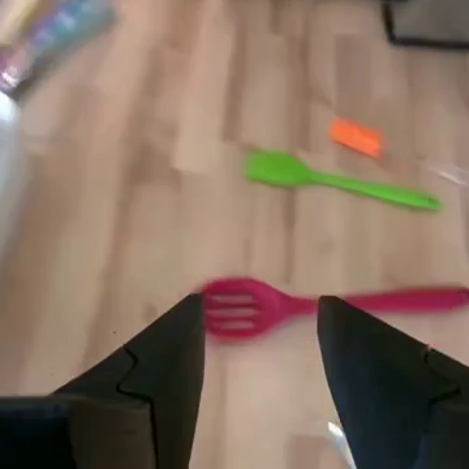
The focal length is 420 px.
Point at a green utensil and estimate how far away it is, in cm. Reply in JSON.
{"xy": [276, 168], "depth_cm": 44.5}
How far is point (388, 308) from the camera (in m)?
0.382
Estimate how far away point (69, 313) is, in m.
0.372
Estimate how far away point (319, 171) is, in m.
0.453
